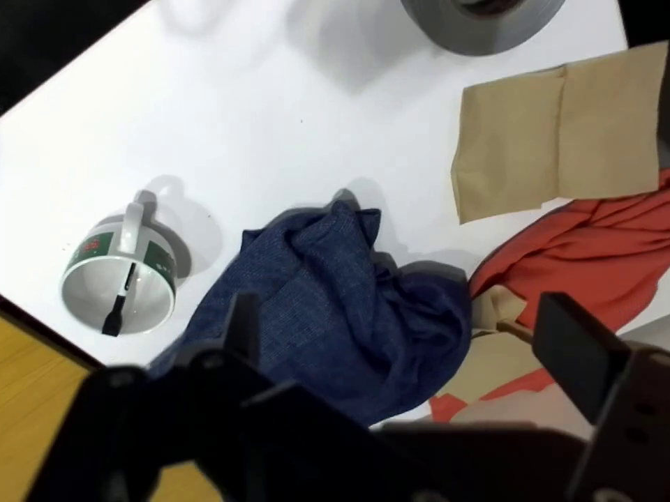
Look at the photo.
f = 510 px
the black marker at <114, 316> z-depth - 588 millimeters.
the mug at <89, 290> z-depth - 585 millimeters.
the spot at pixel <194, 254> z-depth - 631 millimeters.
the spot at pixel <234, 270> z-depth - 635 millimeters.
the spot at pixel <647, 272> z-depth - 672 millimeters.
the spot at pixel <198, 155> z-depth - 549 millimeters.
